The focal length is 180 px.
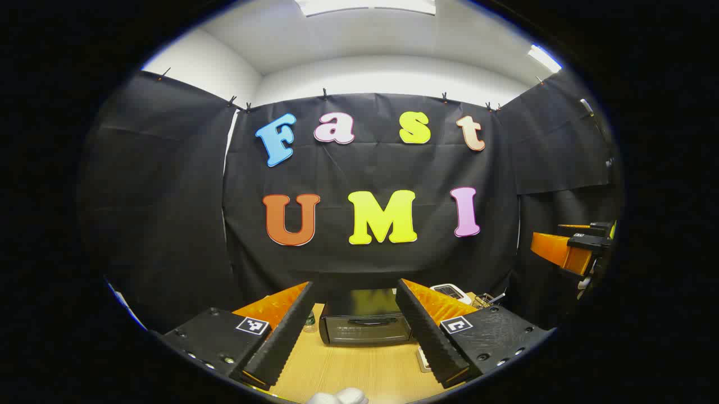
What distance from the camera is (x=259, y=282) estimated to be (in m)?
0.832

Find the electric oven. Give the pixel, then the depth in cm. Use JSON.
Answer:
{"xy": [364, 317], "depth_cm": 41.9}

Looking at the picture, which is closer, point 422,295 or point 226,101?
point 422,295

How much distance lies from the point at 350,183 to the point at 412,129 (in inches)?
20.88

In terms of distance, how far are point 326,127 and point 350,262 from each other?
33.92 inches

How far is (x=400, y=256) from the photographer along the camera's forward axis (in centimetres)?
85.2

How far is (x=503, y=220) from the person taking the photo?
811mm

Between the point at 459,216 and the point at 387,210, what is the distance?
39.9 centimetres

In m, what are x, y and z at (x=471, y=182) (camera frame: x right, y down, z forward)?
(0.642, -0.157, 0.853)

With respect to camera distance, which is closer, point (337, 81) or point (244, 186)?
point (244, 186)

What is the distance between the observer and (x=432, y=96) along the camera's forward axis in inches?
38.67

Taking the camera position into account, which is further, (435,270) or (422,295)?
(435,270)

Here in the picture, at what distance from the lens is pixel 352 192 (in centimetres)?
91.3

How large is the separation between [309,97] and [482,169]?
1196 mm

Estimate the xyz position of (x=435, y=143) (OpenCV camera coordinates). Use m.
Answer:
(0.463, -0.425, 0.928)

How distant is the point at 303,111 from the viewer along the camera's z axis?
0.947 metres

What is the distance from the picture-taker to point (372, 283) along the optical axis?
82.7 cm

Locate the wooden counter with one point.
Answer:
(359, 365)

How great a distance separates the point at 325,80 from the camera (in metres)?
1.028
